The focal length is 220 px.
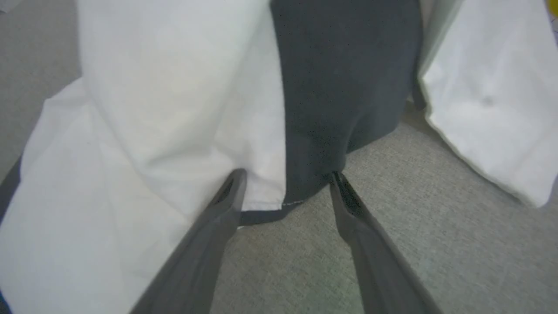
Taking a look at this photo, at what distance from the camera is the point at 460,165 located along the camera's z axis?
0.120 m

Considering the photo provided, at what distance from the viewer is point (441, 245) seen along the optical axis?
0.106 meters

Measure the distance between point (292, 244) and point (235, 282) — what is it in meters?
0.034

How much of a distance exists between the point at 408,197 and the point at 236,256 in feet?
0.317

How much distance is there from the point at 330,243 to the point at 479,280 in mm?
74

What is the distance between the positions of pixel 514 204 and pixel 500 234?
0.066 ft

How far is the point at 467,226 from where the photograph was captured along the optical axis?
0.355 ft

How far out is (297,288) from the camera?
10.4 centimetres

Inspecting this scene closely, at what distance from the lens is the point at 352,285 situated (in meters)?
0.103

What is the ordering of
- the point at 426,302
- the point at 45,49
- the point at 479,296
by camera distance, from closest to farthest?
the point at 426,302 → the point at 479,296 → the point at 45,49

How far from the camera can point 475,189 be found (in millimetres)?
115

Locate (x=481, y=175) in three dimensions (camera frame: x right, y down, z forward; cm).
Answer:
(11.3, 1.1, 11.6)

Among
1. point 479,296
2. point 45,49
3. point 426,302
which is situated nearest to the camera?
point 426,302

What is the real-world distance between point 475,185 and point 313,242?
3.76 inches

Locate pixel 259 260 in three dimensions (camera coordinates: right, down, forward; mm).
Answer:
(-10, 54, 110)

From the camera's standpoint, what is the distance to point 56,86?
0.559 ft

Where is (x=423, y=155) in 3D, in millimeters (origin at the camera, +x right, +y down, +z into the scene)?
(84, 0, 123)

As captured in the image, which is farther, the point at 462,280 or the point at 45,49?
the point at 45,49

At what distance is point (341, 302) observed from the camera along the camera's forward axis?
101 mm

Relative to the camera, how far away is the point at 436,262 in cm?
10.3

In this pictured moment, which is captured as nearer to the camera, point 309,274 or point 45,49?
point 309,274
